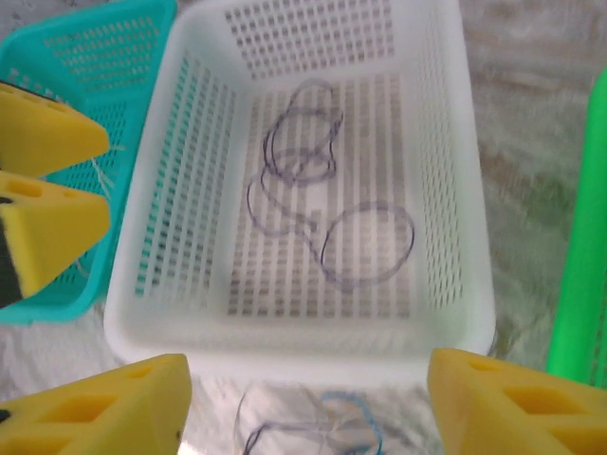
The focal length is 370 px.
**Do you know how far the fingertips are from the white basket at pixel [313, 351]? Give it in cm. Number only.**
13.6

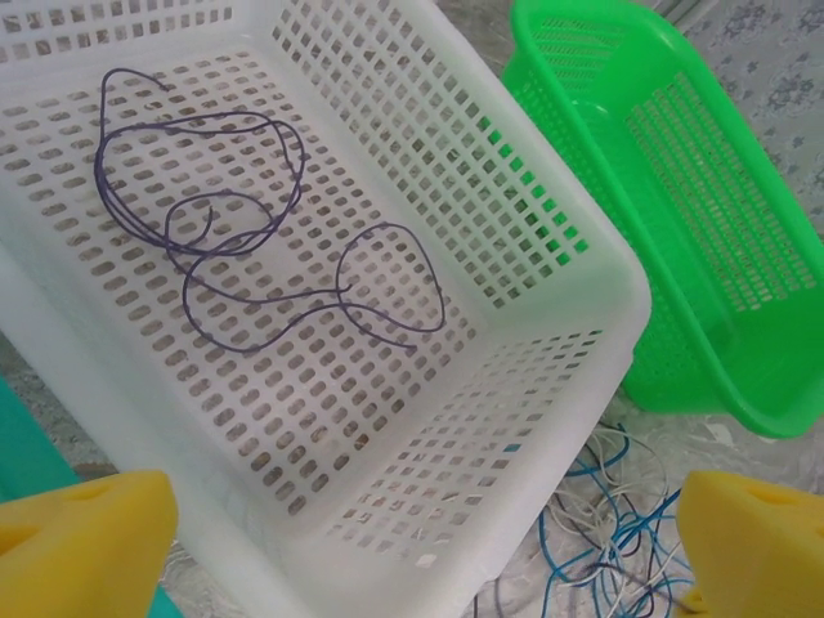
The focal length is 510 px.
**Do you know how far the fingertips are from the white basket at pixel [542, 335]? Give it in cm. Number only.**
23.0

